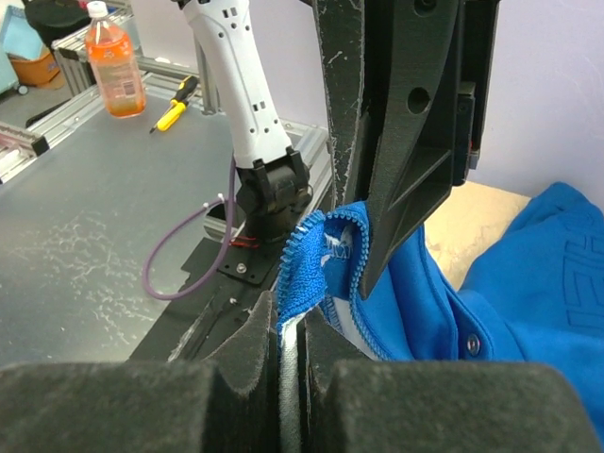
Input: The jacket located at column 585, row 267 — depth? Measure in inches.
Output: I'd say 22.9 in.
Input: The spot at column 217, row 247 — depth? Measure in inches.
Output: I'd say 25.5 in.
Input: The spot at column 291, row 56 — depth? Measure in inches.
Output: I'd say 29.7 in.
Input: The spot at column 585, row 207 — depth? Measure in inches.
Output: I'd say 26.2 in.
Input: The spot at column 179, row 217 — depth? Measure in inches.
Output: I'd say 27.7 in.
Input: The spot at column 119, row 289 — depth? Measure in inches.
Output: I'd say 23.4 in.
